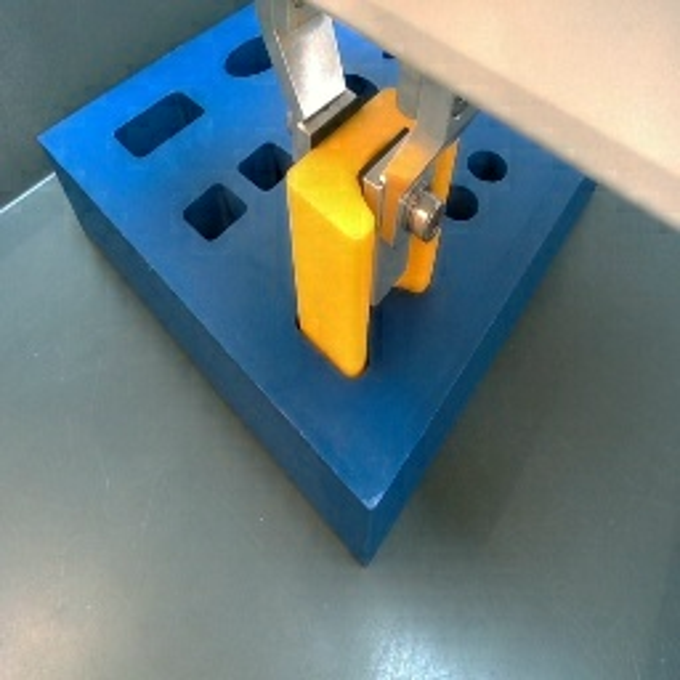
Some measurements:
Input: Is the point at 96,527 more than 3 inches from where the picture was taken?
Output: Yes
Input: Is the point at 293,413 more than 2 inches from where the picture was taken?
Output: Yes
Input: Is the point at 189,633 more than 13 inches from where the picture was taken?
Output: No
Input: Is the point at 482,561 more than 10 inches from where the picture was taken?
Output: No
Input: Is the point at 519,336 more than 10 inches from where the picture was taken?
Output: No
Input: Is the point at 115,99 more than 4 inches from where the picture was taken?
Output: Yes
